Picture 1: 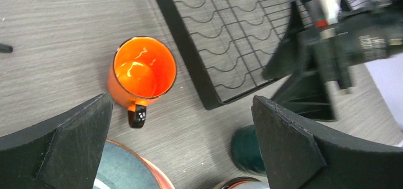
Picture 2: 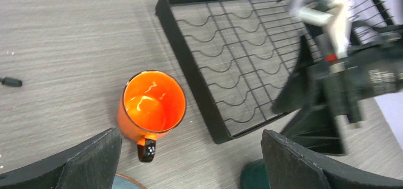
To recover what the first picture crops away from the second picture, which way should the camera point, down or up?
up
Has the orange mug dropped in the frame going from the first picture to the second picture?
yes
